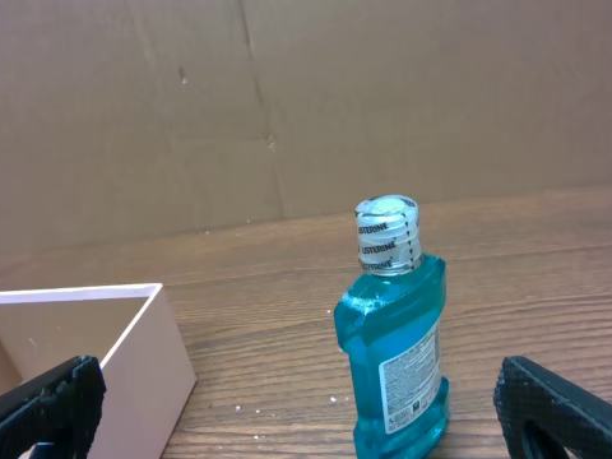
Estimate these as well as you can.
- Does the Listerine bottle at [392, 304] appear on the right-hand side relative to the gripper? Reply YES or NO.
- YES
- Does the box at [9, 333] appear on the right-hand side relative to the gripper? Reply YES or NO.
- NO
- Along the approach direction, how far is the Listerine bottle at [392, 304] past the fingertips?
- around 9.8 centimeters
